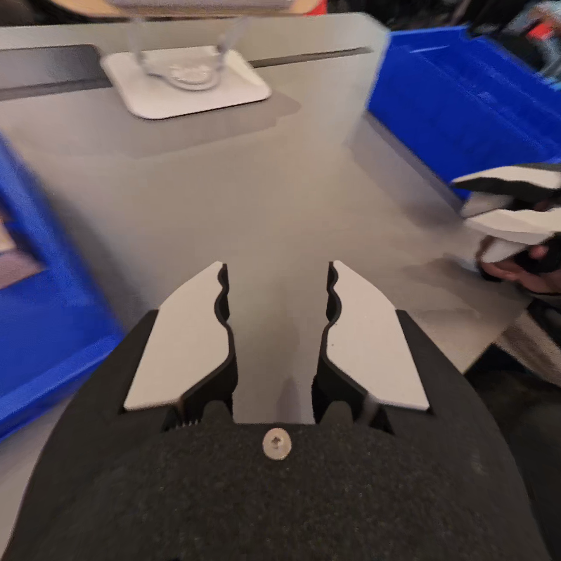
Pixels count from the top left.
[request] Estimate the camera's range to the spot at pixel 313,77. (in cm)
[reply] Approximately 46.1 centimetres.
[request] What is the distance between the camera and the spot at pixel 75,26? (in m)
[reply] The spot at pixel 75,26 sits about 0.396 metres away.
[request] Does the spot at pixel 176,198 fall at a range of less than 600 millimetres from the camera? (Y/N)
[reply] Y
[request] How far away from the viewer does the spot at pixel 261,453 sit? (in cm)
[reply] That's 4.8 centimetres.
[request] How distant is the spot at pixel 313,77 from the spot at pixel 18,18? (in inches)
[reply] Approximately 90.9 inches.
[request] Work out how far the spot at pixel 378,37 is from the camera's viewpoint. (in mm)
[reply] Roughly 597 millimetres from the viewpoint.
